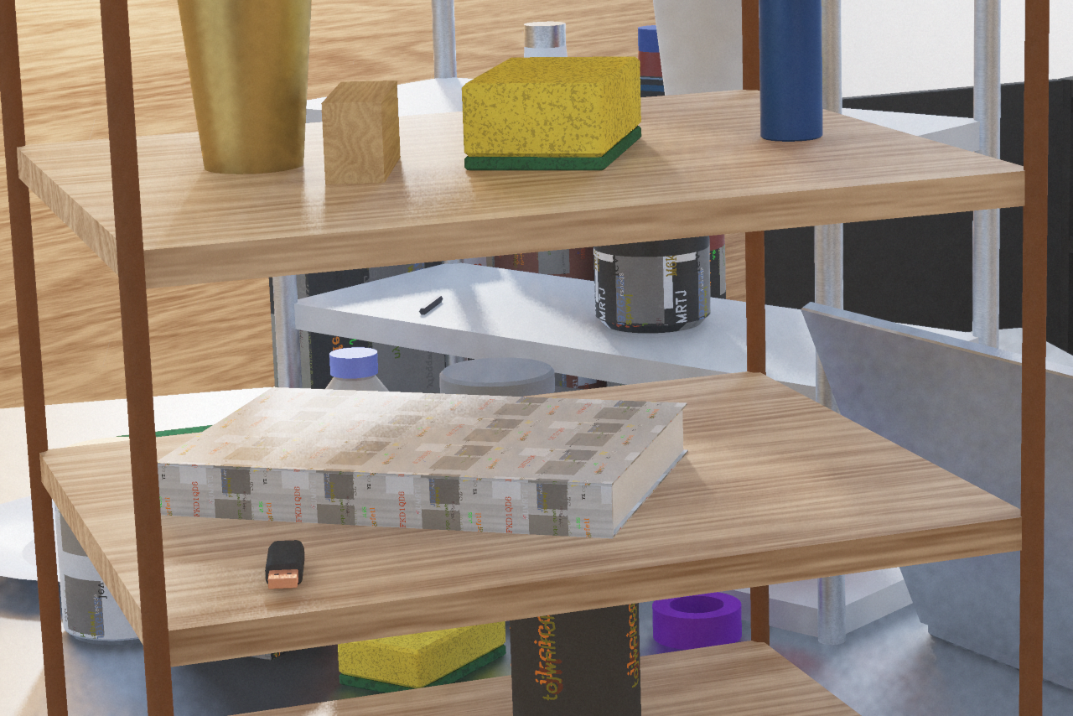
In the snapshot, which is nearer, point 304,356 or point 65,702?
point 65,702

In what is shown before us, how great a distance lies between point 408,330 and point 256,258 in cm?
68.4

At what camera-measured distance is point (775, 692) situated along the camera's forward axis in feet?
4.793

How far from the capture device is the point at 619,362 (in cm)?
165.3

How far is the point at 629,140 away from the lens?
1.281 meters

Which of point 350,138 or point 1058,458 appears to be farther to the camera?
point 1058,458

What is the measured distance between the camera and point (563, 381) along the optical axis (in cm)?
199.7

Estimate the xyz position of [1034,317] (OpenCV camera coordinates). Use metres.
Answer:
(0.218, -0.018, 1.196)

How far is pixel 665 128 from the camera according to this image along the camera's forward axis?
52.81 inches

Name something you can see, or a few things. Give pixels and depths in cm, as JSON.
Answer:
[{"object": "plug", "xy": [285, 564], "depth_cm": 115.3}, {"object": "sponge", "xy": [420, 657], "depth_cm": 150.5}]

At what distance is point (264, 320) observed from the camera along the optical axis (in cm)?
467.5

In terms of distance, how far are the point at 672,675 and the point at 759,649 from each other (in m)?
0.063

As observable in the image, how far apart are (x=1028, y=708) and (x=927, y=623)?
34.7cm

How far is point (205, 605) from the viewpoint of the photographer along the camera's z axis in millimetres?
1133

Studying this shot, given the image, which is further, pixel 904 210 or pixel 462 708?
pixel 462 708

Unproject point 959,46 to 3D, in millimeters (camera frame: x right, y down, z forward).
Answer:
(801, -590, 5187)

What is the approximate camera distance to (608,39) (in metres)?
5.153

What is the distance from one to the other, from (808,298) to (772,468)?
1464 mm
